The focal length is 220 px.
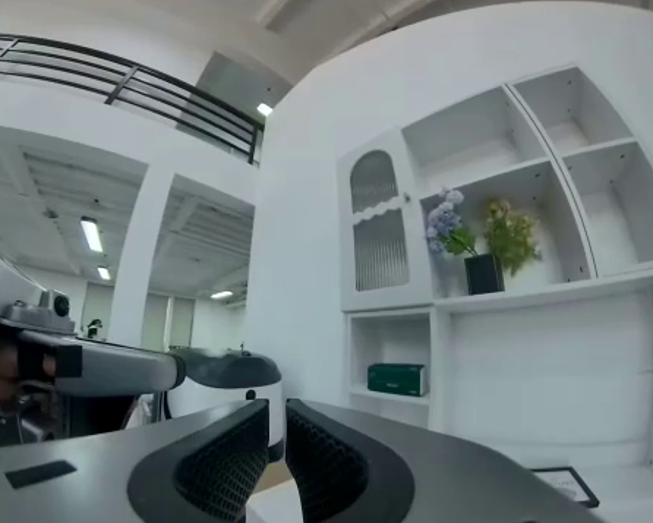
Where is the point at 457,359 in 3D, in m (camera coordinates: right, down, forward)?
(0.460, 0.320, 0.681)

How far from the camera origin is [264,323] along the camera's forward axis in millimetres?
1456

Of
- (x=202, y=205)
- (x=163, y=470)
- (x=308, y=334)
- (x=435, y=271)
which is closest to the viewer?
(x=163, y=470)

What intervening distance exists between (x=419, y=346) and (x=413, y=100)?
122.2 cm

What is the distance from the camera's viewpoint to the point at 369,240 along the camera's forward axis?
0.75 m

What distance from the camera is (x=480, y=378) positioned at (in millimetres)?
612

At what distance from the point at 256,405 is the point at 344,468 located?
0.05m

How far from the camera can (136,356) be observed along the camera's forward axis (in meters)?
0.10

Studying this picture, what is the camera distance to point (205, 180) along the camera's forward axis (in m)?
1.64

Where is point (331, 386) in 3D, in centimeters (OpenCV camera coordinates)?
(4.0, 59.1, 96.5)

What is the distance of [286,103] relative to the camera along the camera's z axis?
2201 mm

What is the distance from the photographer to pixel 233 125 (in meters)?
2.27

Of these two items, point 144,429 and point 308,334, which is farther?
point 308,334

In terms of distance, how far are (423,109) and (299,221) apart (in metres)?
0.97

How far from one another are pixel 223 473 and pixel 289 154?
6.668 ft

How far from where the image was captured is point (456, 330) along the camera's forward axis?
71.6 centimetres

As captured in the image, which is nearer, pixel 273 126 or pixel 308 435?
pixel 308 435

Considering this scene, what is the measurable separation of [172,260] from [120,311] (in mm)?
2736

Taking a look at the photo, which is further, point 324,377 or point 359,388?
point 324,377

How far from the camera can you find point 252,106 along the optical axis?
367.2cm

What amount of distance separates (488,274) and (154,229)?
176.7 cm

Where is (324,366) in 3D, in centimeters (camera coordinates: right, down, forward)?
(0.1, 52.1, 102.7)

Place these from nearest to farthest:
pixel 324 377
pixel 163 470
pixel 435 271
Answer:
1. pixel 163 470
2. pixel 435 271
3. pixel 324 377
